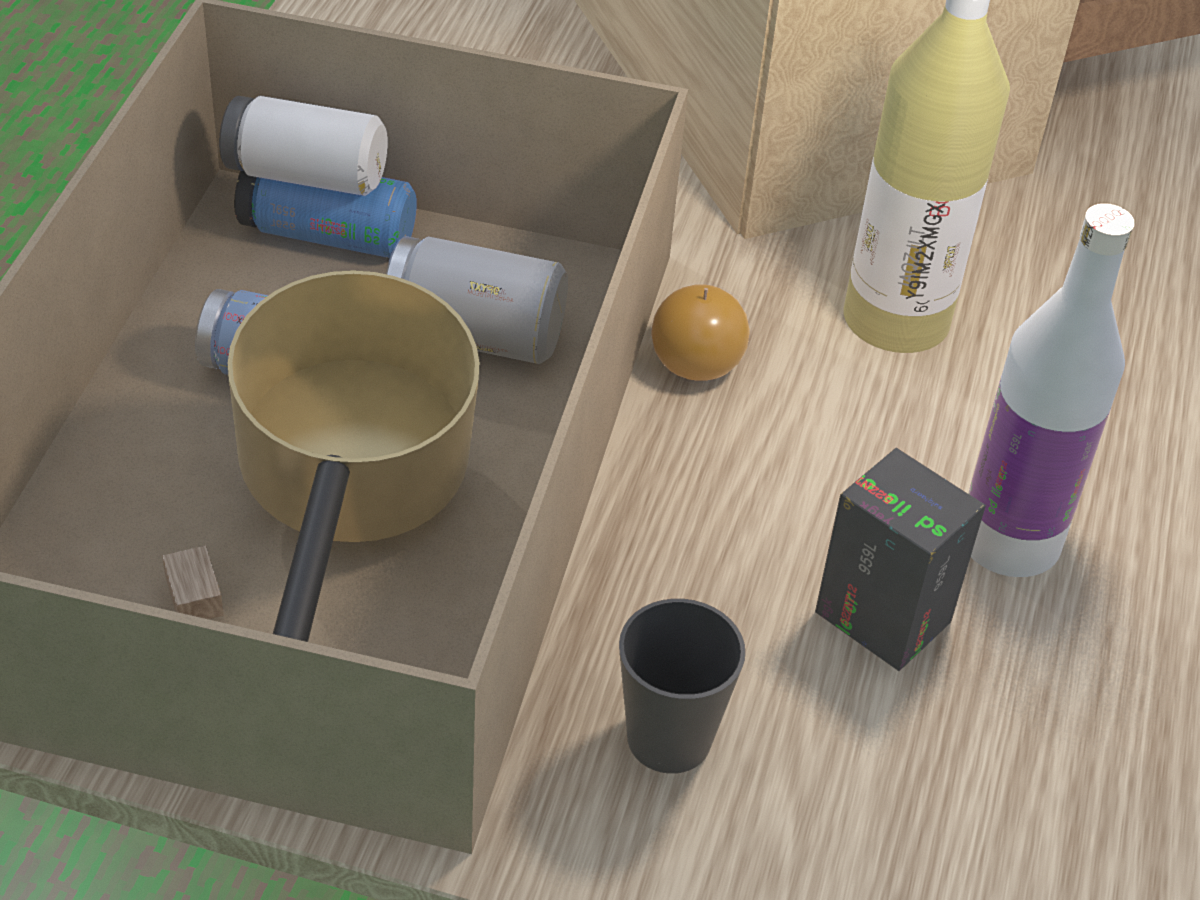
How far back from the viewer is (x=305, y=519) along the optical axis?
125.7 centimetres

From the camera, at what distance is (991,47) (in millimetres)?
1417

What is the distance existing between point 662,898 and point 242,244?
0.685 m

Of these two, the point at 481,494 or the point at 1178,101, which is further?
the point at 1178,101

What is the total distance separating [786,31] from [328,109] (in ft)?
1.188

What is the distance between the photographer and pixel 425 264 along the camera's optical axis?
4.939 feet

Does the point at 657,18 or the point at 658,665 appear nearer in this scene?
the point at 658,665

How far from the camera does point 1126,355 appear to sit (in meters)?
1.600

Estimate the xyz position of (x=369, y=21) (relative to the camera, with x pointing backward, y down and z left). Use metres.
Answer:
(-1.863, -0.403, 0.217)

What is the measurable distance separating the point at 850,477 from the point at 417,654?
36.3 cm

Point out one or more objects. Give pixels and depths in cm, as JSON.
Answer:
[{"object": "cup", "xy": [681, 665], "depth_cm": 130.2}]

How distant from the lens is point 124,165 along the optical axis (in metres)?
1.485

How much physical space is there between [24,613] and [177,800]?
168 millimetres

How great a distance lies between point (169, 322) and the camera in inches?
61.28

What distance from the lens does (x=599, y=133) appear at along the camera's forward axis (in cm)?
157.1

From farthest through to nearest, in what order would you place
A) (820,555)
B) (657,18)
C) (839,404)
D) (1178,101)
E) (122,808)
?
1. (1178,101)
2. (657,18)
3. (839,404)
4. (820,555)
5. (122,808)

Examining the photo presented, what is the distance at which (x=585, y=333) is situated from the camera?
62.04 inches

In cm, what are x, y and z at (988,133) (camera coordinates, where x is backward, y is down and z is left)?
(-144.2, -23.1, -28.3)
